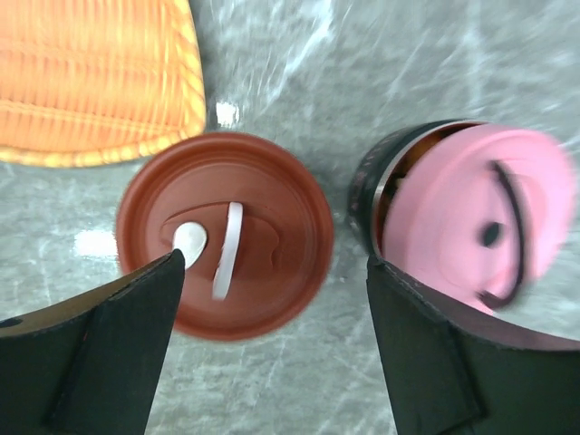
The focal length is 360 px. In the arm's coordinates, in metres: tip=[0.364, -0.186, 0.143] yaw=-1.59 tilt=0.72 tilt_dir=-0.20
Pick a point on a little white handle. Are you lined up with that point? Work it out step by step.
Little white handle: at (227, 249)
Going straight down, the gripper lands at: (266, 239)
Offset right in the image ≈ -0.020 m
Offset up in the image ≈ 0.000 m
Image right, in the arm's axes = (cos(yaw), sin(yaw)) = (cos(-1.59), sin(-1.59)) = (-0.019, -1.000)
Image up, in the arm's axes = (-sin(yaw), cos(yaw)) = (1.000, -0.019)
Move = offset right * image right + offset up * image up = -0.020 * (-0.019, -1.000) + 0.000 * (1.000, -0.019) = (0.000, 0.020) m
Goal = tip + move = (0.364, -0.186) + (0.000, 0.020) = (0.364, -0.166) m
Length of the move = sqrt(0.000^2 + 0.020^2) = 0.02000 m
Lined up (within 0.02 m)? 0.02000 >= 0.02, so no
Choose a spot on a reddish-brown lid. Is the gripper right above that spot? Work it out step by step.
Reddish-brown lid: at (272, 190)
Going straight down, the gripper lands at: (266, 239)
Offset right in the image ≈ 0.003 m
Offset up in the image ≈ 0.026 m
Image right, in the arm's axes = (cos(yaw), sin(yaw)) = (cos(-1.59), sin(-1.59)) = (-0.019, -1.000)
Image up, in the arm's axes = (-sin(yaw), cos(yaw)) = (1.000, -0.019)
Move = offset right * image right + offset up * image up = 0.003 * (-0.019, -1.000) + 0.026 * (1.000, -0.019) = (0.026, -0.003) m
Goal = tip + move = (0.364, -0.186) + (0.026, -0.003) = (0.390, -0.189) m
Length of the move = sqrt(0.026^2 + (-0.003)^2) = 0.026 m
Lined up (within 0.02 m)? 0.026 >= 0.02, so no
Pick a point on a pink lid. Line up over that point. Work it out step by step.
Pink lid: at (471, 217)
Going straight down, the gripper lands at: (266, 239)
Offset right in the image ≈ 0.116 m
Offset up in the image ≈ 0.010 m
Image right, in the arm's axes = (cos(yaw), sin(yaw)) = (cos(-1.59), sin(-1.59)) = (-0.019, -1.000)
Image up, in the arm's axes = (-sin(yaw), cos(yaw)) = (1.000, -0.019)
Move = offset right * image right + offset up * image up = 0.116 * (-0.019, -1.000) + 0.010 * (1.000, -0.019) = (0.008, -0.116) m
Goal = tip + move = (0.364, -0.186) + (0.008, -0.116) = (0.372, -0.302) m
Length of the move = sqrt(0.008^2 + (-0.116)^2) = 0.116 m
Already lined up (within 0.02 m)? 0.116 >= 0.02, so no
